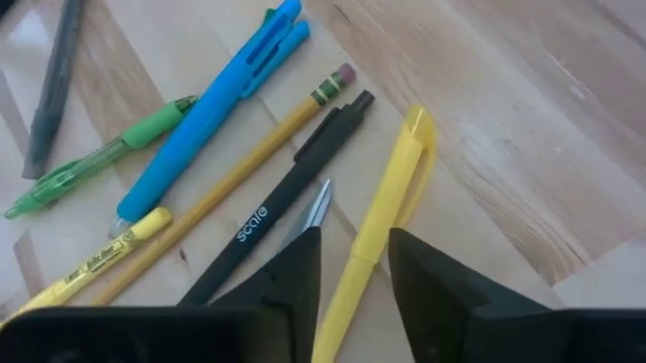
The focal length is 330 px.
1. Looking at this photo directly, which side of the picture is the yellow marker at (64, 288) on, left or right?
Left
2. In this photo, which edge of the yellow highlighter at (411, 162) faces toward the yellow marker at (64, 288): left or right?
Left
